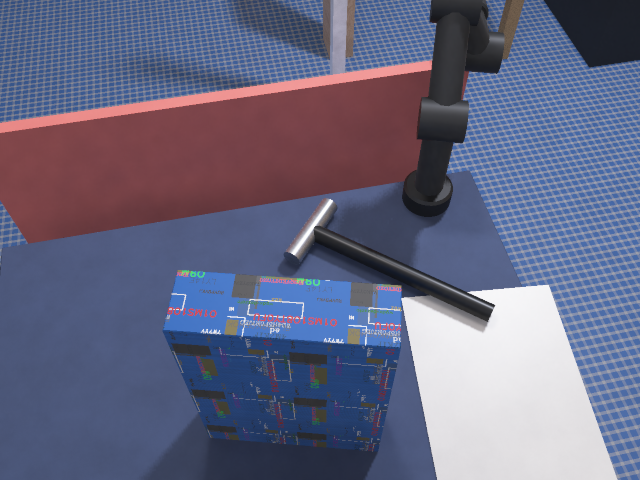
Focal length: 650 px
1. From where the camera stands, is the point at (254, 13) or the point at (266, 422) closer?
1. the point at (266, 422)
2. the point at (254, 13)
1. the point at (266, 422)
2. Depth of the hammer at (379, 262) from the viewer?
1. 0.427m
2. 0.894m
3. 1.873m
4. 3.922m
2. 0.894m
3. Give me the range from the camera to the box at (286, 356).
1. 0.379m
2. 0.573m
2. 0.573m
4. What's the camera depth reading for the point at (529, 263)?
1. 4.196m
2. 2.008m
2. 2.008m
5. What's the camera's distance to the point at (234, 124)?
1. 0.972m
2. 5.046m
3. 1.684m
4. 2.915m
1. 0.972m
6. Check which of the point at (360, 261) and the point at (527, 213) is farther from the camera.
1. the point at (527, 213)
2. the point at (360, 261)
1. the point at (527, 213)
